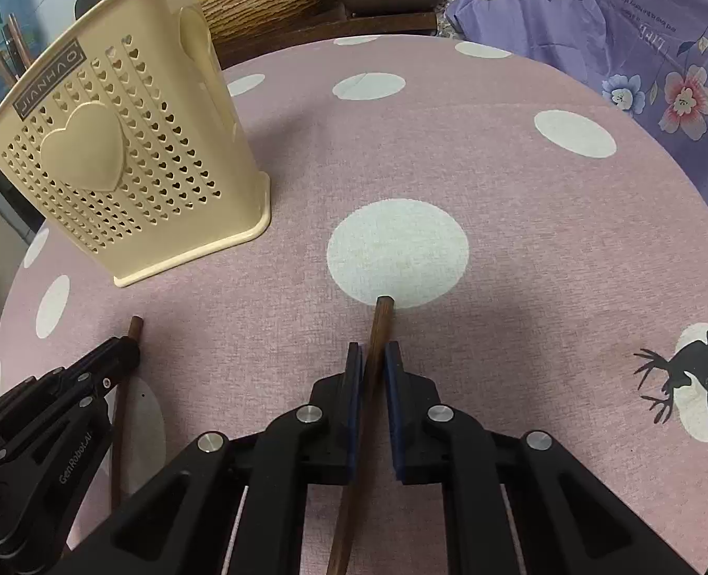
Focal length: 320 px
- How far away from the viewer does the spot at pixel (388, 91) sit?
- Around 9.9 in.
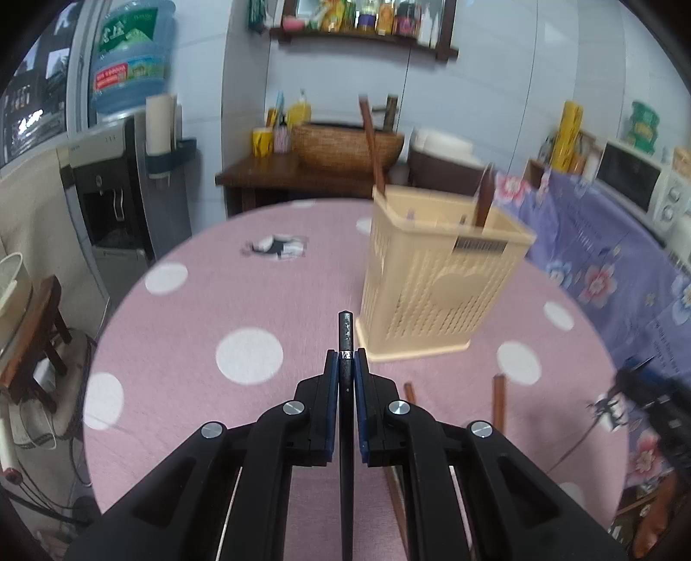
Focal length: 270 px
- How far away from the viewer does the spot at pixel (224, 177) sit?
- Around 27.9 in.
